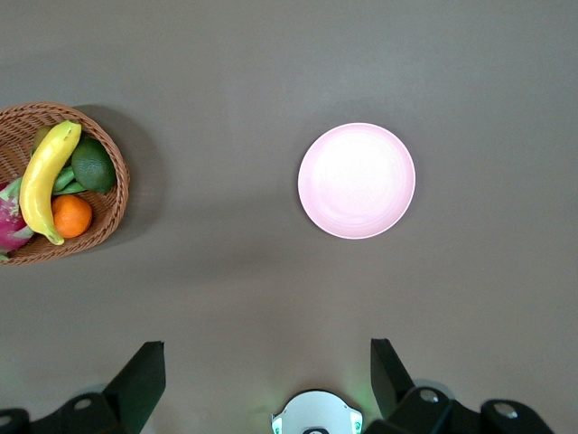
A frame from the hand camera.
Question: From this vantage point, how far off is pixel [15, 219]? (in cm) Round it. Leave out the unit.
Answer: 56

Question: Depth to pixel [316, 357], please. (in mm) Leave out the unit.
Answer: 700

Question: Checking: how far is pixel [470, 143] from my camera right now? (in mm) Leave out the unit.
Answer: 595

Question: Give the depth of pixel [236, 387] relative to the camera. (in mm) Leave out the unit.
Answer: 723

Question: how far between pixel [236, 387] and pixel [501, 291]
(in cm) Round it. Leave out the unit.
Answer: 56

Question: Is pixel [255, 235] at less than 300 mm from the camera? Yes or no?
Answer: no

